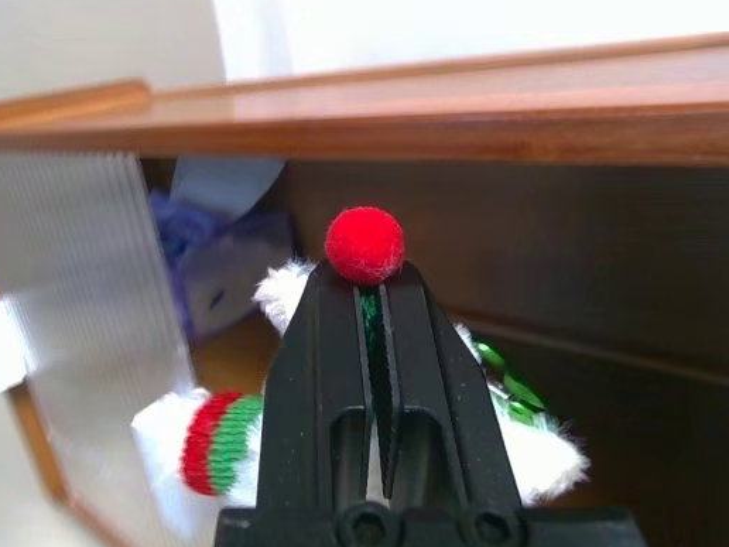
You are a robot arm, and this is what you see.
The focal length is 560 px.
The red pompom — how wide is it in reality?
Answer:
approx. 0.5 inches
